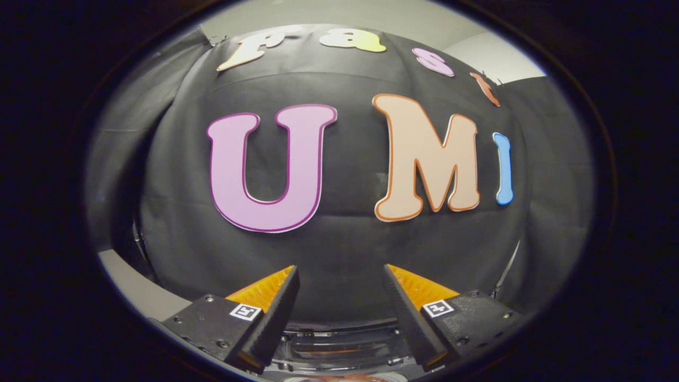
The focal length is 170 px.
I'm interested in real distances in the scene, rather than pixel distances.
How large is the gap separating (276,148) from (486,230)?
624mm

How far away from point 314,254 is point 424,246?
0.250m

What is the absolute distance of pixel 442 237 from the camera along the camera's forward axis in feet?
1.207

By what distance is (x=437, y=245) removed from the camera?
368mm

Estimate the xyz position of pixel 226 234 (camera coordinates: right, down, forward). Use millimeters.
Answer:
(-258, 91, 313)

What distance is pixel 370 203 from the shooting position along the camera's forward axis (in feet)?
1.101

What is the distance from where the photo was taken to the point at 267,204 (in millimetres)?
315

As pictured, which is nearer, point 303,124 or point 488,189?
point 303,124

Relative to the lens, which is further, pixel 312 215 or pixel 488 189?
pixel 488 189

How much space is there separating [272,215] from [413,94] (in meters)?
0.459

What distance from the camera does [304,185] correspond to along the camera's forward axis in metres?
0.319

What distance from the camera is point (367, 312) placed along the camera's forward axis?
366mm

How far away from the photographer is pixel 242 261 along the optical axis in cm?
32.1

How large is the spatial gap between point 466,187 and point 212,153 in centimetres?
61.0

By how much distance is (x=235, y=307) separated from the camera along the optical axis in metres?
0.060

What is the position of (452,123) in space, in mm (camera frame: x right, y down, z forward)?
(281, -222, 344)

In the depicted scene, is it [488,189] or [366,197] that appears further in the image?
[488,189]

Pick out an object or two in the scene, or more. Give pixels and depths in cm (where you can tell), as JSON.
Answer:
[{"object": "washing machine", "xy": [339, 342]}, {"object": "black cloth wall", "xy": [345, 244], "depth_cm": 34.0}]
